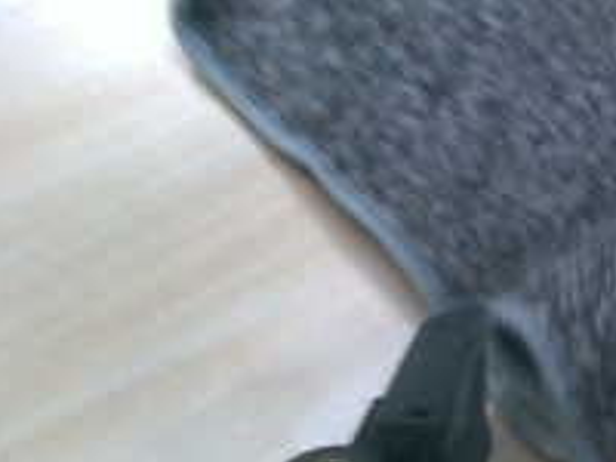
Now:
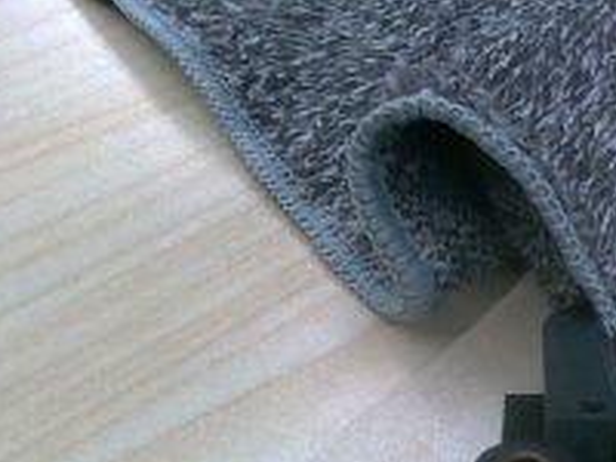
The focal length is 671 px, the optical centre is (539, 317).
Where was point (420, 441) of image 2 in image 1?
[283, 427]
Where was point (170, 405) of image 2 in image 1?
[63, 397]
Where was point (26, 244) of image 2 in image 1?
out of view
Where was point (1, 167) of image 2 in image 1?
out of view
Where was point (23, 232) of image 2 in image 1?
out of view
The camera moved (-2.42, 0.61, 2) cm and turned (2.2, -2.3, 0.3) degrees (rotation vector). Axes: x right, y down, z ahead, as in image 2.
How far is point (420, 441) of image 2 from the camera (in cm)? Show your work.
In image 1: (283, 427)
Lens distortion: small
Corrected for the turn = (283, 427) rotated by (-2.2, 2.3, -0.3) degrees = (312, 453)
Shift in x = 312 − 420 = -108 px
Pixels from centre = 312 − 539 = -227 px
Depth = (focal length × move right − pixels from centre × move ahead) / shift = (671 × (-2.42) − (-227) × 2) / (-108) = (-1623.82 − (-454)) / (-108) = -1169.82 / (-108) = 10.8 cm
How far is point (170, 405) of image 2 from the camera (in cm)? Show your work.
In image 1: (63, 397)
Lens distortion: small
Corrected for the turn = (63, 397) rotated by (-2.2, 2.3, -0.3) degrees = (100, 423)
Shift in x = 100 − 170 = -70 px
Pixels from centre = 100 − 539 = -439 px
Depth = (focal length × move right − pixels from centre × move ahead) / shift = (671 × (-2.42) − (-439) × 2) / (-70) = (-1623.82 − (-878)) / (-70) = -745.82 / (-70) = 10.7 cm
